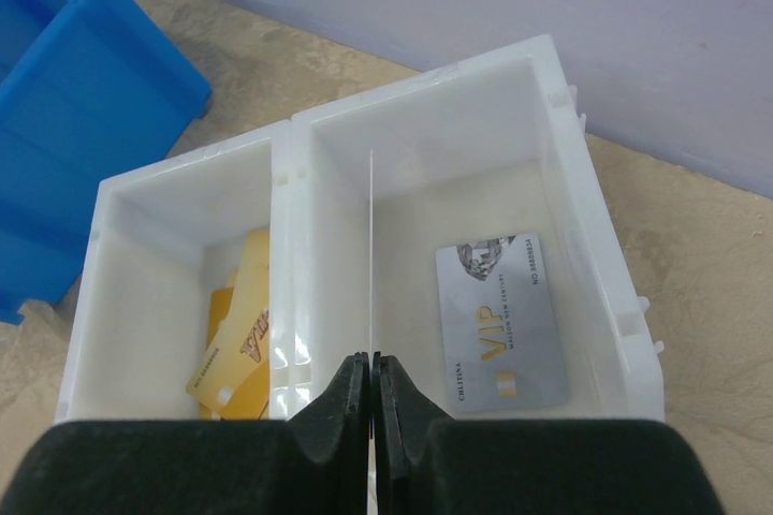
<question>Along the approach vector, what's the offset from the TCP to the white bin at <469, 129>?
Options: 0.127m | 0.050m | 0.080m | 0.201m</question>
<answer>0.127m</answer>
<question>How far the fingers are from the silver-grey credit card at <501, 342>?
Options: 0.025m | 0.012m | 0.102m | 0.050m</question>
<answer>0.102m</answer>
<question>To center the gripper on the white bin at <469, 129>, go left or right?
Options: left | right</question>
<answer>right</answer>
